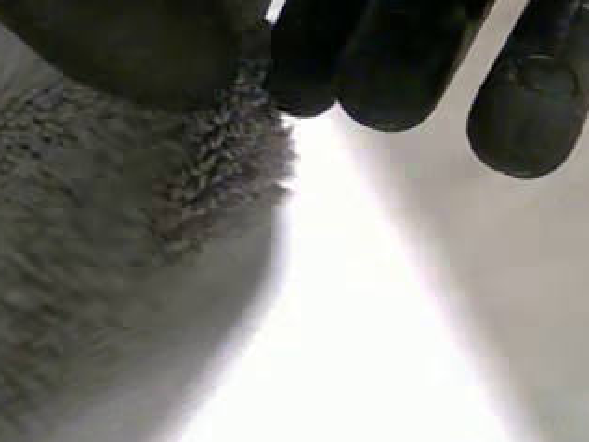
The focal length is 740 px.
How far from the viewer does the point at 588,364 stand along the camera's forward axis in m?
0.536

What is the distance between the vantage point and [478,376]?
1.813ft

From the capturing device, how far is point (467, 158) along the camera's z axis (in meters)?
0.563

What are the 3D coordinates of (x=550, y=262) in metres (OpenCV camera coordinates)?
(0.188, 0.030, 0.540)

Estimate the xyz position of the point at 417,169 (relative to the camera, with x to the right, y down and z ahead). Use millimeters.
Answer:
(98, -41, 585)

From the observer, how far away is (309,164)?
1.654 feet

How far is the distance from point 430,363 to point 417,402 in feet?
0.150

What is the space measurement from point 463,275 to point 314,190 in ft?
0.515

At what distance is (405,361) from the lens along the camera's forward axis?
48.0 cm

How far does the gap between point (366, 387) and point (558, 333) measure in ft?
0.624

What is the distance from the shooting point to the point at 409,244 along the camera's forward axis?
57.4 centimetres

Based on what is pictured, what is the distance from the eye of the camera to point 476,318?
0.573 metres

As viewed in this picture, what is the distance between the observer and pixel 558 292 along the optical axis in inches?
21.26

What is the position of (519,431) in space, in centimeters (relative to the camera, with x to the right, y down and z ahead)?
(16.9, 15.8, 56.0)

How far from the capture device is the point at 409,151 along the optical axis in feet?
1.922

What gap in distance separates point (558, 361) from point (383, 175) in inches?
7.56

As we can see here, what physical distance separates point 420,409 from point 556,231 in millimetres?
173

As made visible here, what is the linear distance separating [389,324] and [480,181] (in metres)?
0.146
